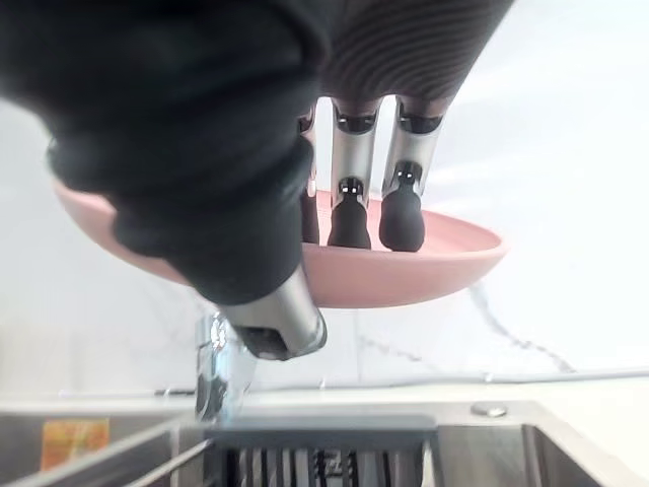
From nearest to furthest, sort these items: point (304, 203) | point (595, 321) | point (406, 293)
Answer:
point (406, 293) < point (304, 203) < point (595, 321)

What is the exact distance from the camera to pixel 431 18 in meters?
0.063

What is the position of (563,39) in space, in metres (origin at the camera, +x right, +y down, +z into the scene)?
(0.320, -0.281, 0.391)

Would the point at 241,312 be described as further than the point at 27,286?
No

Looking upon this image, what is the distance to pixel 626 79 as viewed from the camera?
0.370 m

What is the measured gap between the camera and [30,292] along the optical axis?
1.808 feet

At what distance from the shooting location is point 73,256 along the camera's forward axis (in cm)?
53.2

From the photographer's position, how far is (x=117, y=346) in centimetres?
50.6

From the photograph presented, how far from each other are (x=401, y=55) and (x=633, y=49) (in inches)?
20.72

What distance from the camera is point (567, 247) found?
0.356 meters

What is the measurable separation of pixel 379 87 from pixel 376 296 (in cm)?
6.4

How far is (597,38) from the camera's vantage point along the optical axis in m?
0.379

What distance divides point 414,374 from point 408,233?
276mm

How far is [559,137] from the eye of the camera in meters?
0.387

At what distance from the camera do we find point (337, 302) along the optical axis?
0.344 feet

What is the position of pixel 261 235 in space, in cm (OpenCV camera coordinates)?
(-1.2, -0.5, 6.9)

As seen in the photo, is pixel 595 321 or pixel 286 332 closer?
pixel 286 332

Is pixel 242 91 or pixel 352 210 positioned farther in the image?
pixel 352 210

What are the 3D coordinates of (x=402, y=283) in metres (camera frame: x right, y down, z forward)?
(0.029, 0.009, 0.105)

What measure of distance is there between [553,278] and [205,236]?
41.3 cm

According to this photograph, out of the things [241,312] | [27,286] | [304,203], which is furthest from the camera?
[27,286]

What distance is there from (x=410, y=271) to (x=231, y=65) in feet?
0.261

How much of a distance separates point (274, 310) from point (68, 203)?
0.077 m
